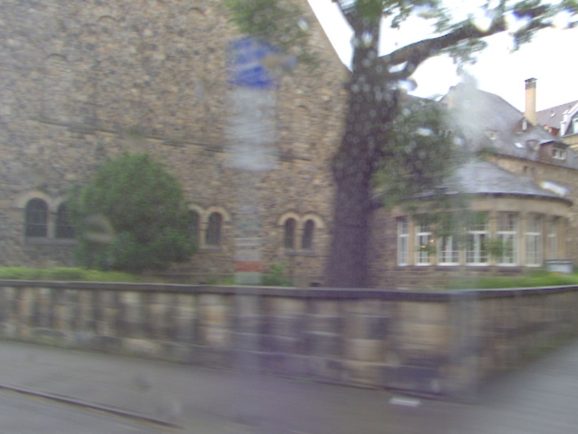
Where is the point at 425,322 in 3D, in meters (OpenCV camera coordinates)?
(1.48, 1.10, 5.72)

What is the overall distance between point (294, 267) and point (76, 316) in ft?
56.0

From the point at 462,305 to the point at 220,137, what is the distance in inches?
816

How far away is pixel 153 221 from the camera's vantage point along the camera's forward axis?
21.0 meters

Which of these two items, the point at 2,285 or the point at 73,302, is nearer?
the point at 73,302

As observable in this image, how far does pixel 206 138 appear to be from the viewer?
2495cm

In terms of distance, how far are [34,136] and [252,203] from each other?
889cm

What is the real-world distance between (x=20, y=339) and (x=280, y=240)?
53.2 feet

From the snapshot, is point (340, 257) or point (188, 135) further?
point (188, 135)

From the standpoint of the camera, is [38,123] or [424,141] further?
[38,123]

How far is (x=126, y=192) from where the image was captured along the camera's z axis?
21161mm

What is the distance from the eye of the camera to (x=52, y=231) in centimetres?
2201

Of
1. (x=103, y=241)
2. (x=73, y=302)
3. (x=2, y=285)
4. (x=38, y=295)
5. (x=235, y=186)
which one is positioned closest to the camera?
(x=73, y=302)

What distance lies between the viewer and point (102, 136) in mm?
22938

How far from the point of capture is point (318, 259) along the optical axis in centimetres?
2705

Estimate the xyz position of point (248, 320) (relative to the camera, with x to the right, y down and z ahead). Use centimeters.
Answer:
(-52, 132, 728)

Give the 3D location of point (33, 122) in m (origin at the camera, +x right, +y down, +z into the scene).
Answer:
(-9.33, -3.31, 21.91)

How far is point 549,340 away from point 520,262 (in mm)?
16679

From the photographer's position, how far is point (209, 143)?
24751 millimetres

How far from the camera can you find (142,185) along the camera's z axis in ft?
69.2

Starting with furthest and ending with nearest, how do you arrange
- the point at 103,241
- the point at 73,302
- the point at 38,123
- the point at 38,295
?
the point at 38,123
the point at 103,241
the point at 38,295
the point at 73,302

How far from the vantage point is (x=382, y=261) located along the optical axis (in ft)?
98.1

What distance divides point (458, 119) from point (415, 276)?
2256 cm
